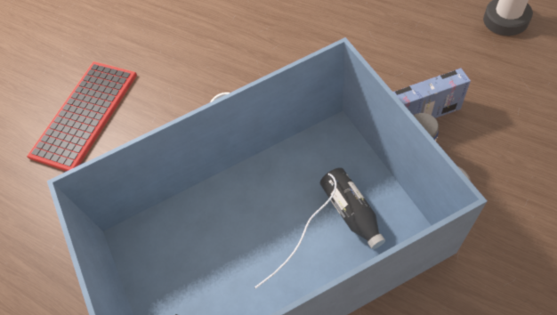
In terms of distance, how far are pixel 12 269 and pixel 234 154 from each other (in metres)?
0.52

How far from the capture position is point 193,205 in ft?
3.44

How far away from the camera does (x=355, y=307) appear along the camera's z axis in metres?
0.89

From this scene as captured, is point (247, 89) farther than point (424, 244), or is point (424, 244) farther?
point (247, 89)

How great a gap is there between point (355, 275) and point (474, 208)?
8.17 inches

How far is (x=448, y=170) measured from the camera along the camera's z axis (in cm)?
80.3

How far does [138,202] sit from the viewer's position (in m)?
1.02

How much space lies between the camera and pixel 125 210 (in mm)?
1019

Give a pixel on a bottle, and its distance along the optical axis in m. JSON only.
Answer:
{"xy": [352, 206], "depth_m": 0.947}

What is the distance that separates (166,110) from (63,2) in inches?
21.41

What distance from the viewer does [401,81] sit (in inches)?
45.80

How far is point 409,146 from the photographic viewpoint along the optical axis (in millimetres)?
896

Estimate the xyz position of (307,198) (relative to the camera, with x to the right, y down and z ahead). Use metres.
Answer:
(0.059, 0.085, 1.028)

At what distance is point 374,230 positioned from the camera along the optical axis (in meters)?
0.93

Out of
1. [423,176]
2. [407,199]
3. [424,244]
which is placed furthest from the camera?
[407,199]

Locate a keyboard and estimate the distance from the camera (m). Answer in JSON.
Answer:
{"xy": [82, 117], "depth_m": 1.185}

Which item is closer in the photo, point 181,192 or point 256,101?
point 256,101

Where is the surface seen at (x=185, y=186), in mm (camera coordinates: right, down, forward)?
(-198, 62, 1058)

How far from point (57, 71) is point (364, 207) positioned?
0.88 m
